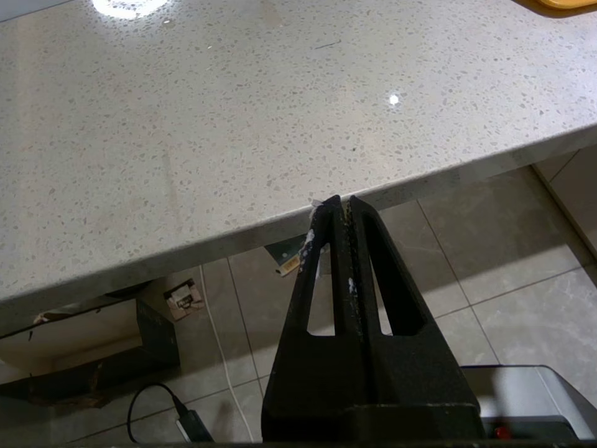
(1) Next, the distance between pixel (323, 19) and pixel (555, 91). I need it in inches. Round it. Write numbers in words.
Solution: eight inches
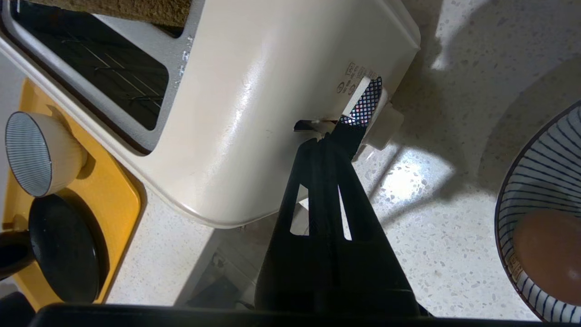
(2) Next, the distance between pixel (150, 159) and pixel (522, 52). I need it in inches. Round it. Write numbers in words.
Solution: nine inches
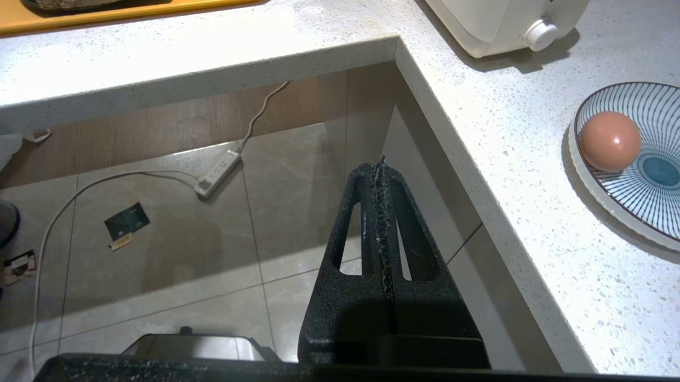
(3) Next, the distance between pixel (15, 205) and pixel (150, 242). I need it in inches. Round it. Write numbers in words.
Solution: twenty-one inches
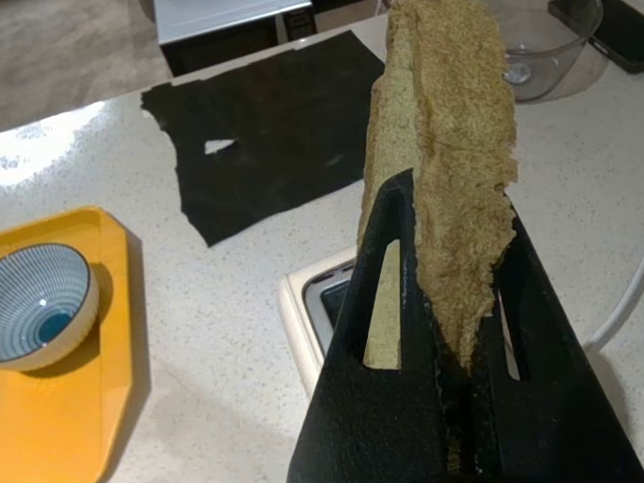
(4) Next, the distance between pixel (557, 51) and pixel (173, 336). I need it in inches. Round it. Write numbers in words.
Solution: eighteen inches
